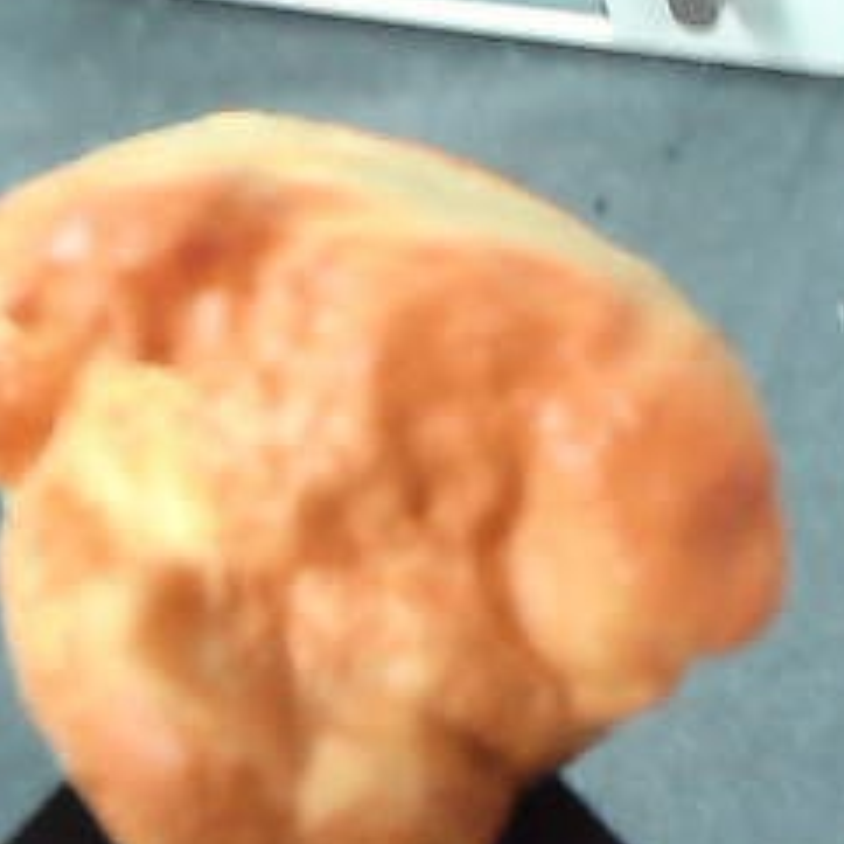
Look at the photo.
### How far is the bread from me, looking through this camera (millimeters)? Use a full sentence.
Judging by eye, the bread is 81 mm from the camera.

### Test: the bread width greater than 20 mm? (yes/no)
Yes.

